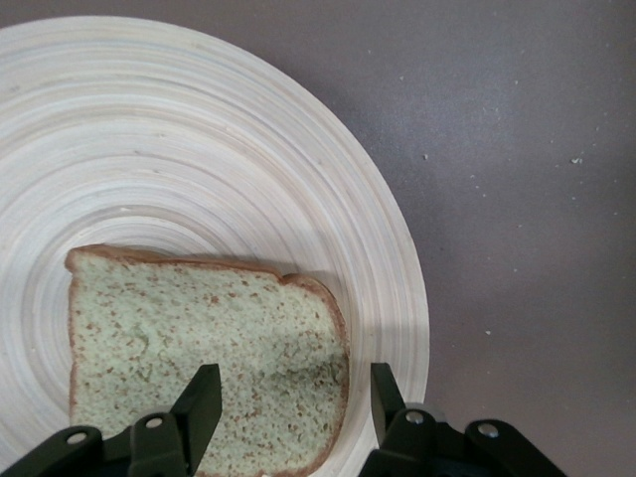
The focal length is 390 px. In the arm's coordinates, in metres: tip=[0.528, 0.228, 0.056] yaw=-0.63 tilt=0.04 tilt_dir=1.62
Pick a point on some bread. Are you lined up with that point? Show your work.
Bread: at (199, 327)
Going straight down, the gripper lands at: (297, 364)
Gap right in the image ~ -0.047 m
Gap up in the image ~ 0.017 m
Image right, in the arm's axes = (cos(yaw), sin(yaw)) = (cos(-0.63), sin(-0.63)) = (0.808, -0.589)
Image up, in the arm's axes = (-sin(yaw), cos(yaw)) = (0.589, 0.808)
Move = gap right * image right + gap up * image up = -0.047 * (0.808, -0.589) + 0.017 * (0.589, 0.808) = (-0.028, 0.041) m
Target = tip + move = (0.528, 0.228) + (-0.028, 0.041) = (0.500, 0.269) m
Distance to move = sqrt((-0.028)**2 + 0.041**2) = 0.050 m
Lined up (within 0.02 m)? 0.050 >= 0.02, so no
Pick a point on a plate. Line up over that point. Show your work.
Plate: at (199, 149)
Going straight down, the gripper lands at: (297, 364)
Gap right in the image ~ -0.045 m
Gap up in the image ~ 0.101 m
Image right, in the arm's axes = (cos(yaw), sin(yaw)) = (cos(-0.63), sin(-0.63)) = (0.808, -0.589)
Image up, in the arm's axes = (-sin(yaw), cos(yaw)) = (0.589, 0.808)
Move = gap right * image right + gap up * image up = -0.045 * (0.808, -0.589) + 0.101 * (0.589, 0.808) = (0.023, 0.108) m
Target = tip + move = (0.528, 0.228) + (0.023, 0.108) = (0.551, 0.336) m
Distance to move = sqrt(0.023**2 + 0.108**2) = 0.110 m
Already lined up (within 0.02 m)? 0.110 >= 0.02, so no
